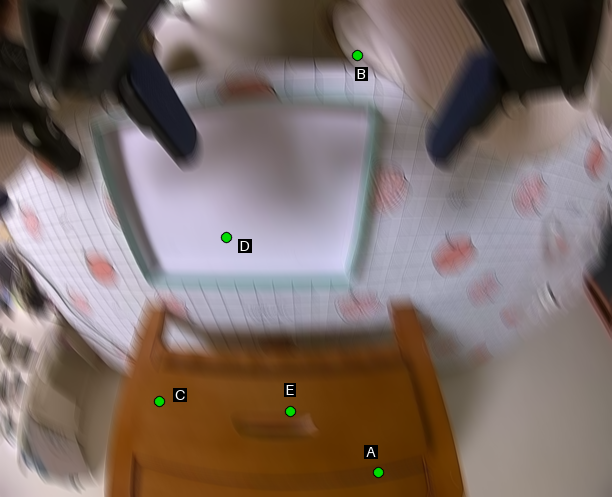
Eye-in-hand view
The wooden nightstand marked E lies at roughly 293 millimetres from the camera.
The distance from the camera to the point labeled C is 281 millimetres.
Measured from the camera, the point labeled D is 333 millimetres away.
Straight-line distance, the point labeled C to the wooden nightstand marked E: 177 millimetres.
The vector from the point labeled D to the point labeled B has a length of 259 millimetres.
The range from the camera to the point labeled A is 225 millimetres.
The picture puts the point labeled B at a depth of 212 millimetres.
